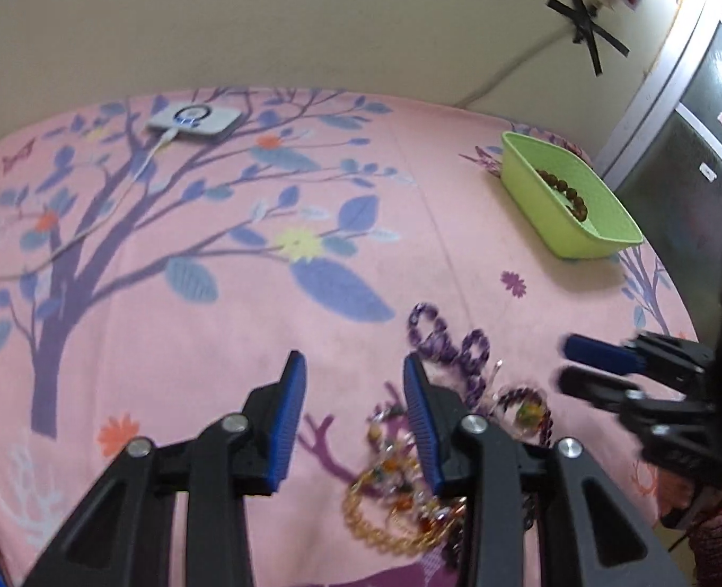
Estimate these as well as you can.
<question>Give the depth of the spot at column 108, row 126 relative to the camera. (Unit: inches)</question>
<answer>around 10.4 in</answer>
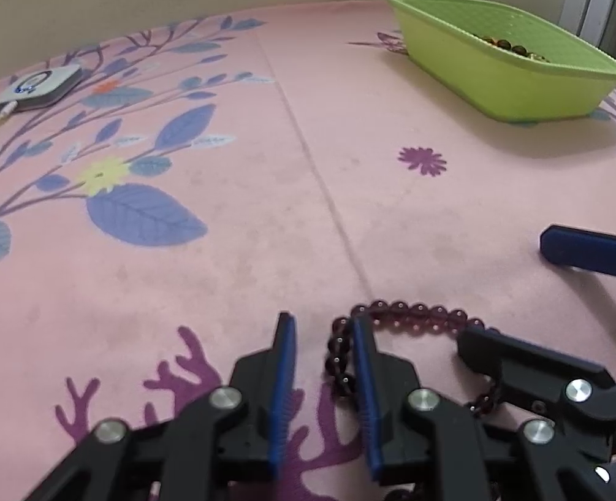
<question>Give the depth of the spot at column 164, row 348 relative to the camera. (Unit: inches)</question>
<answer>around 5.0 in</answer>
